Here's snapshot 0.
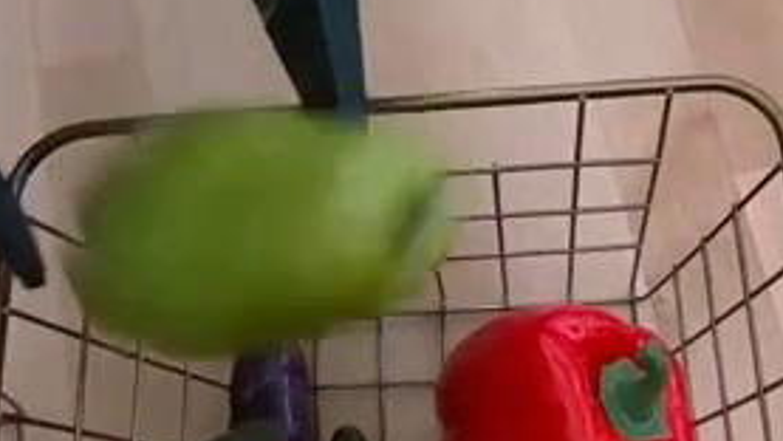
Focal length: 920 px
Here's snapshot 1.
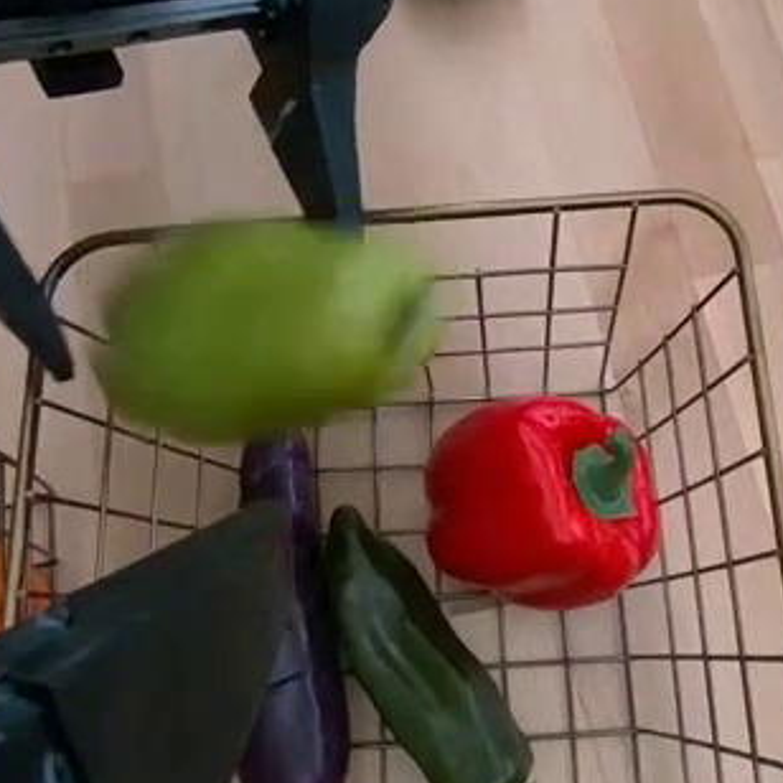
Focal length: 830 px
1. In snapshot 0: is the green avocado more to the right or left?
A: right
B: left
B: left
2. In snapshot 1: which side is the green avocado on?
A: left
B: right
A: left
